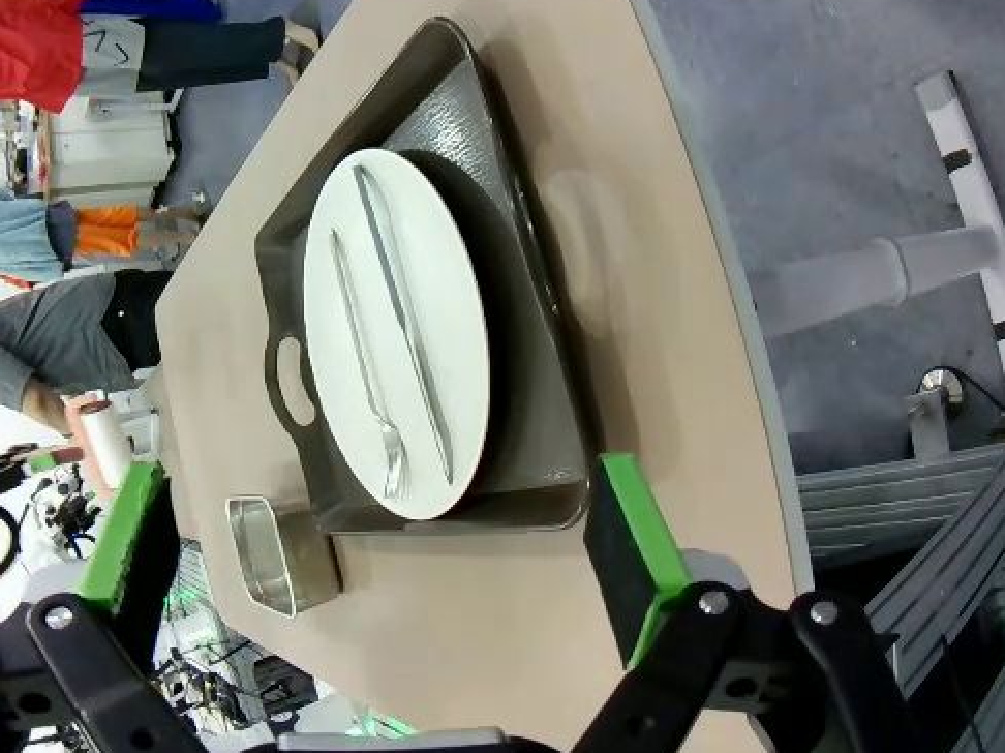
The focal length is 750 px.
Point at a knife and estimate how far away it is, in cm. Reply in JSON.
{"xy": [369, 189], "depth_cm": 51.8}
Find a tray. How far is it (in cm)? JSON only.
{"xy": [429, 110], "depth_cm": 47.4}
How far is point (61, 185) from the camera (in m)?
4.08
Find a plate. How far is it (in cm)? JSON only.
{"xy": [439, 278], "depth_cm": 45.3}
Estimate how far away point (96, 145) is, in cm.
406.0
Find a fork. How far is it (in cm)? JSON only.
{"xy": [398, 462], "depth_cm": 53.3}
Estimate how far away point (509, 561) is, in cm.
45.1
